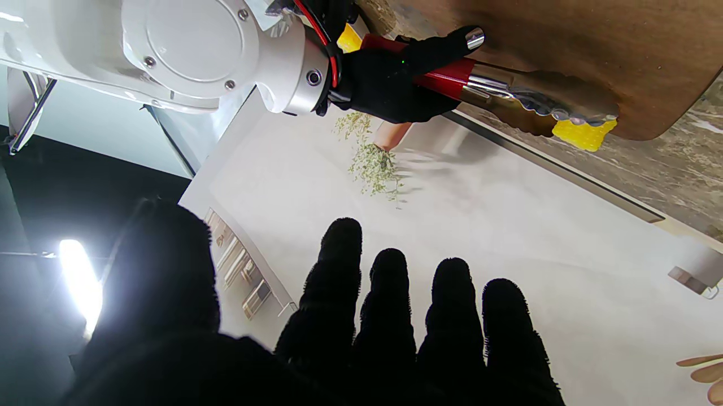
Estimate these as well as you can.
Input: Give me the range from the camera to the spot at pixel 418,263.
a. 27.8 inches
b. 58.5 inches
c. 40.4 inches
Output: a
Input: How far into the scene is the spot at pixel 654,49, counting from the camera?
a. 2.1 inches
b. 7.6 inches
c. 4.0 inches
d. 1.1 inches
Output: b
Input: How much distance separates the camera from the spot at pixel 47,194?
a. 536.5 inches
b. 115.4 inches
c. 1156.8 inches
d. 248.8 inches
Output: b
Input: How much farther away does the spot at pixel 412,140 sit than the spot at pixel 588,153?
a. 27.7 inches
b. 4.2 inches
c. 14.8 inches
d. 7.9 inches
Output: c
Input: Could you estimate how far the spot at pixel 560,301 is from the camera?
a. 21.9 inches
b. 102.0 inches
c. 47.3 inches
d. 220.1 inches
Output: a
